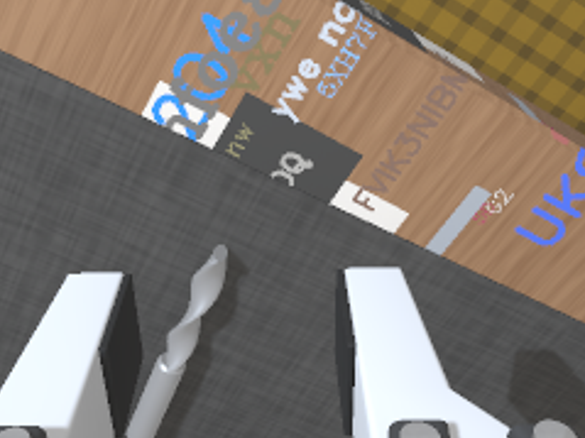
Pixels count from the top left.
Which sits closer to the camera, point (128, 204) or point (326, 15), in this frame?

point (326, 15)

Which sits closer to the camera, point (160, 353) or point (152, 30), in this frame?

point (152, 30)

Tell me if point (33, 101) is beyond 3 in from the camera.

yes

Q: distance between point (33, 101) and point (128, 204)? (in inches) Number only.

1.4

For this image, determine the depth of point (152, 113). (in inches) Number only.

6.5

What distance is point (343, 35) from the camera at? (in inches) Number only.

6.2

